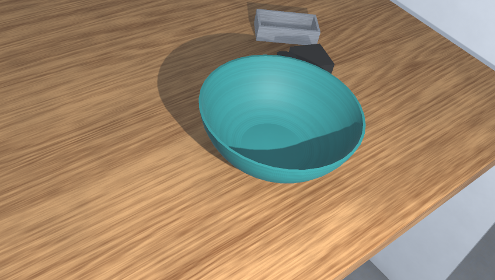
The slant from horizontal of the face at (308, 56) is 0 deg.
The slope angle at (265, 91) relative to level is 51 deg.
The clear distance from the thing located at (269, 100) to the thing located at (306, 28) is 0.13 m.
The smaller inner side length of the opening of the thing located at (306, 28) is 0.04 m.
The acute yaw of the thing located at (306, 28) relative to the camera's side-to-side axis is 3 deg.
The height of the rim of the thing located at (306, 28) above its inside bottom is 0.02 m.
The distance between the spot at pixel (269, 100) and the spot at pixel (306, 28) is 0.21 m.
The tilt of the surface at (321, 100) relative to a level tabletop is 58 deg.
